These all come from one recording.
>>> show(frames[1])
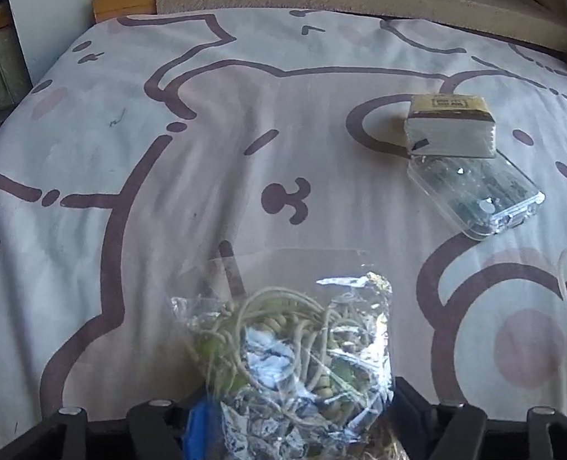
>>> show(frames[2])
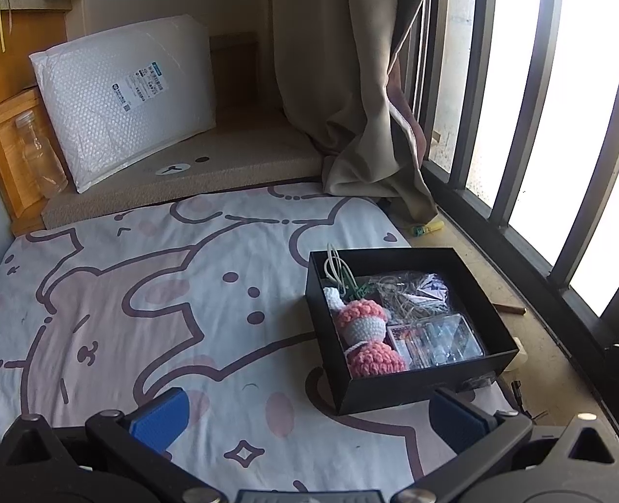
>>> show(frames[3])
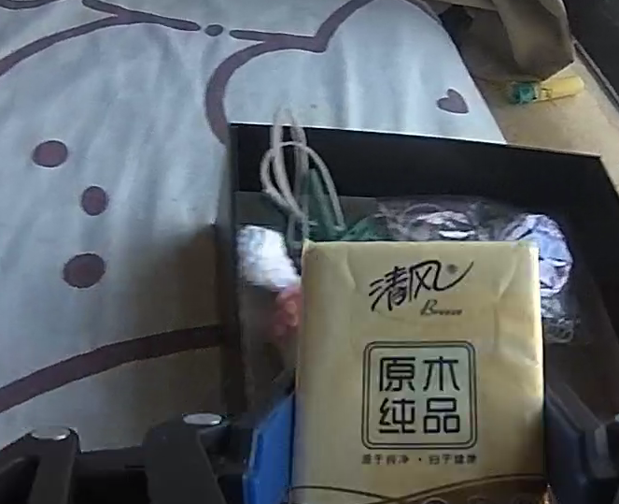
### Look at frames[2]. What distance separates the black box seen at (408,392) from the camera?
0.326 meters

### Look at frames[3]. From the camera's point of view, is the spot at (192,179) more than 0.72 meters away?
no

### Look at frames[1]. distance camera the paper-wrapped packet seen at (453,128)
0.224 meters

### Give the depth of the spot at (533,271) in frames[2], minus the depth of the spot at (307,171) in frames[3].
0.136 meters

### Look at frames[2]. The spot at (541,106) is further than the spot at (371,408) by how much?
0.070 meters

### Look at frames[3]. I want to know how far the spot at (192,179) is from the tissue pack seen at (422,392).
0.264 meters

